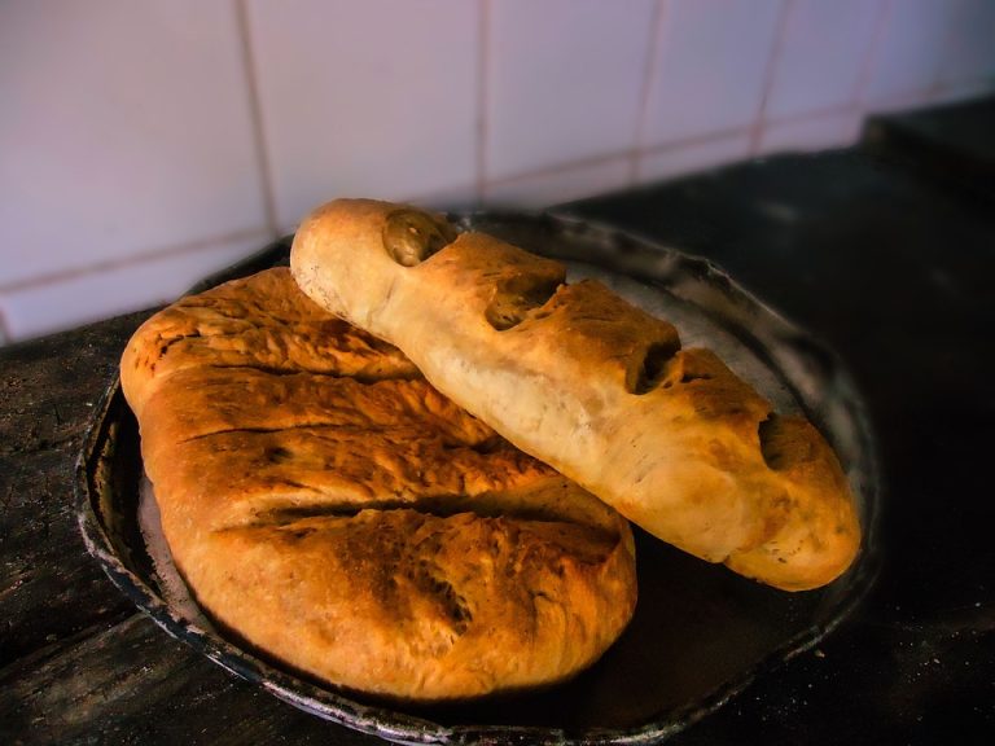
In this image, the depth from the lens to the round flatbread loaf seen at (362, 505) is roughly 0.523 m.
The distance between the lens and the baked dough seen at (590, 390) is 0.526 m.
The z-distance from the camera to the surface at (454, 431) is 0.575 m.
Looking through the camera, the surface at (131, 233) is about 0.716 m away.
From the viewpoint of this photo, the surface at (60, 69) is 0.638 m away.
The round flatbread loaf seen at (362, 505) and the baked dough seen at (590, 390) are 0.113 m apart.
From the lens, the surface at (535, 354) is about 0.536 m away.
